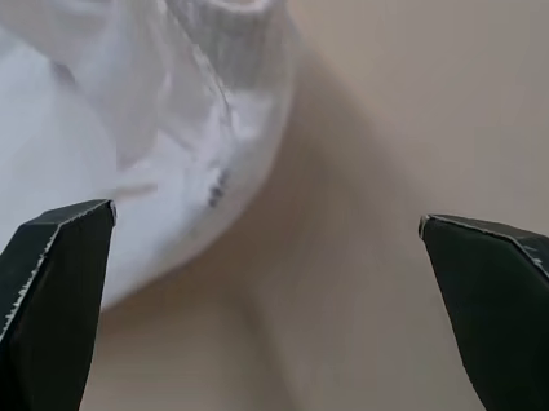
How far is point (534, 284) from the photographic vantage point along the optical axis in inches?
2.82

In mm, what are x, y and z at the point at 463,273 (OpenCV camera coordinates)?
(32, 11, 90)

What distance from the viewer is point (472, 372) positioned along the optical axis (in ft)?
0.287

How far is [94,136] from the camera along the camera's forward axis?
9.20 inches

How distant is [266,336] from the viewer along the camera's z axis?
0.164 metres

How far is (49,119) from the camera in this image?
251mm

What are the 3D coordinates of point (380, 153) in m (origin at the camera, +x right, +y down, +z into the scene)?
(0.041, -0.021, 0.204)

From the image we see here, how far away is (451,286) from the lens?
95 mm

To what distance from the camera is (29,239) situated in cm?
6.9

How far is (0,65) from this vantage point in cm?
28.6

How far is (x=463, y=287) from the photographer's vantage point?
0.296 feet
